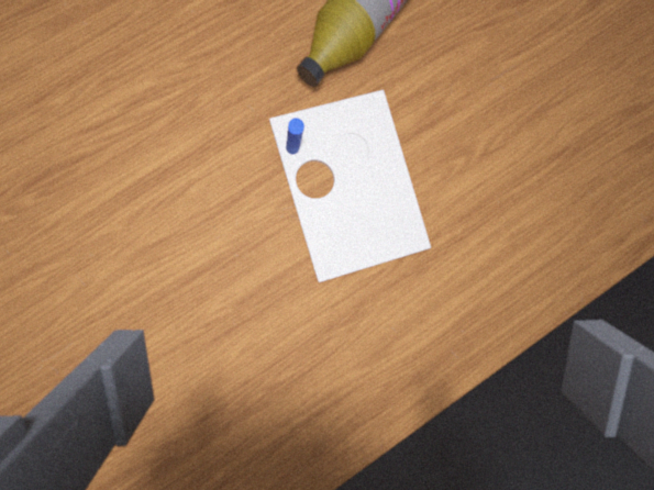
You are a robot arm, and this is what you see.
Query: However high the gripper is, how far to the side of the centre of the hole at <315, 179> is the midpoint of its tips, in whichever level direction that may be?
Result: 14.0 cm
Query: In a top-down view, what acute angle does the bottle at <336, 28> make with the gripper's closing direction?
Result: 52°
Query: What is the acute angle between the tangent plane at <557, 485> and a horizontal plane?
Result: 90°
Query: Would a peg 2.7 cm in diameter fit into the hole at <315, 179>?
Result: yes
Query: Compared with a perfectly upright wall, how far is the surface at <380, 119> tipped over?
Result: 90°
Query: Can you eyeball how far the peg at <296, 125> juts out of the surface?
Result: 6.9 cm
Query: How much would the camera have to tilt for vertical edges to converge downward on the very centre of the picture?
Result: 9°
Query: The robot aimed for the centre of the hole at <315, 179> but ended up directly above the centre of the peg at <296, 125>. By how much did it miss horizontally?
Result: 4.5 cm
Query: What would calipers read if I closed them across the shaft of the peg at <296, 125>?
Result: 1.7 cm
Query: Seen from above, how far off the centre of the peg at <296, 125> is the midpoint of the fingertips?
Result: 17.4 cm
